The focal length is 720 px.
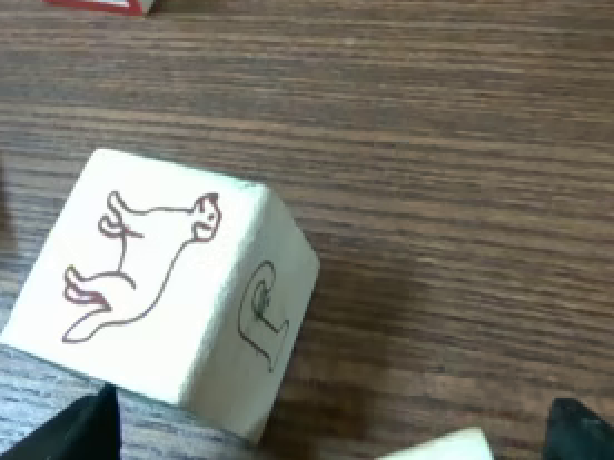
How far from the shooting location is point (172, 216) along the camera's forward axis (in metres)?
0.10

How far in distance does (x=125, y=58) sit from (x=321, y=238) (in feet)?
0.21

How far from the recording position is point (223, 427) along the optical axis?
0.10 m

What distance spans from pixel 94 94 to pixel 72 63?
0.039 ft

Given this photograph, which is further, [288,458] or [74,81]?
[74,81]

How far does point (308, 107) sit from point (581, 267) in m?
0.06

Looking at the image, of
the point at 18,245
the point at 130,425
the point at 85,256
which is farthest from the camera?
the point at 18,245

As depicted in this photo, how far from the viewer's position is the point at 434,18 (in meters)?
0.14

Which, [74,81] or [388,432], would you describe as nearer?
[388,432]

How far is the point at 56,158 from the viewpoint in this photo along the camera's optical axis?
0.15 m

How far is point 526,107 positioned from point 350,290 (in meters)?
0.05

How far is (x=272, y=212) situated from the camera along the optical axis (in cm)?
9.8

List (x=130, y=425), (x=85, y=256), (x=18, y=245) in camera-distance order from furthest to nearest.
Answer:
(x=18, y=245) → (x=130, y=425) → (x=85, y=256)

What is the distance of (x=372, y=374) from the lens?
115mm

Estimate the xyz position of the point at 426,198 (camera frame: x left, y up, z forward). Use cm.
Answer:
(-2.1, 0.6, 12.5)

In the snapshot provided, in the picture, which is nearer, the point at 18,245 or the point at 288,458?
the point at 288,458

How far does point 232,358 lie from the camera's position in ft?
0.32

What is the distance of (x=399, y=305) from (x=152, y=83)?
7.1 cm

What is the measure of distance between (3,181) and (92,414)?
77 mm

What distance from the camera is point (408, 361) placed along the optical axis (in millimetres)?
115

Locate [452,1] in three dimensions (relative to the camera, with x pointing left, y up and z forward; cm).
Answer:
(-2.9, 4.6, 14.1)

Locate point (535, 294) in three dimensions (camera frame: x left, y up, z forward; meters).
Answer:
(-0.036, -0.010, 0.114)

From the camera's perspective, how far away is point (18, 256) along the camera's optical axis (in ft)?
0.46
